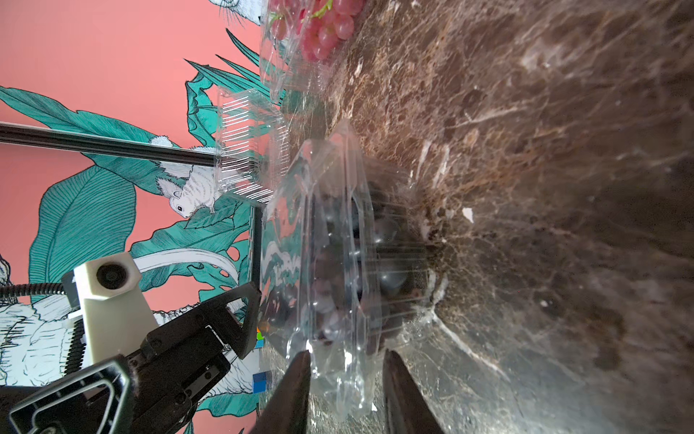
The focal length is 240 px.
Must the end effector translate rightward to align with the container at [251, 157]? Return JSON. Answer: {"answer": false}
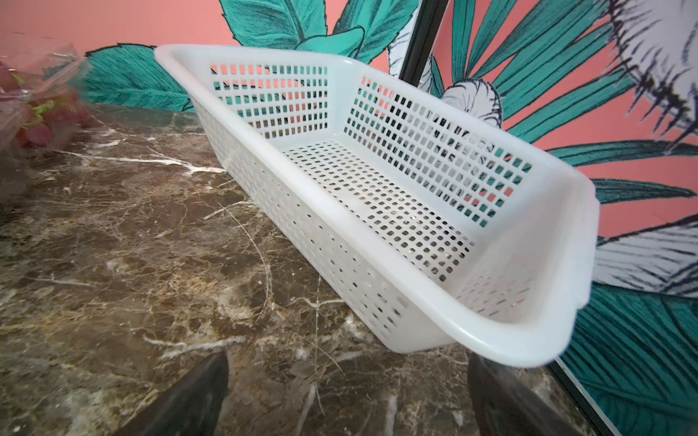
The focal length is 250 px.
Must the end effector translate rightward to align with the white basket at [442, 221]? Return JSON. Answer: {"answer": true}
